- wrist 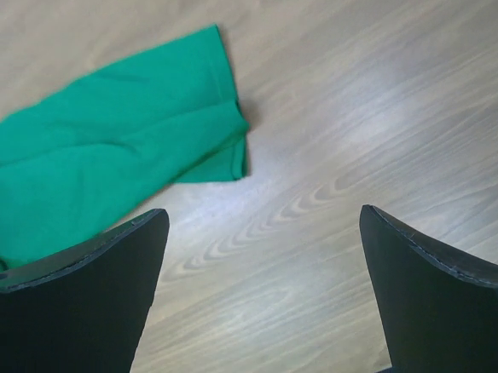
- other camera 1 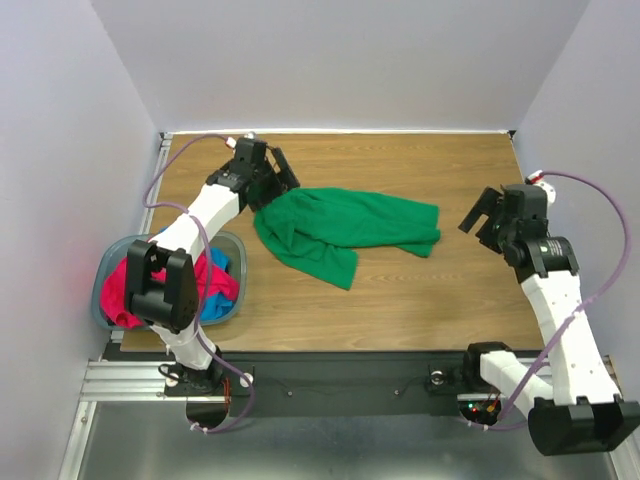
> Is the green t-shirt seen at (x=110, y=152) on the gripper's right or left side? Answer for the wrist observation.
Left
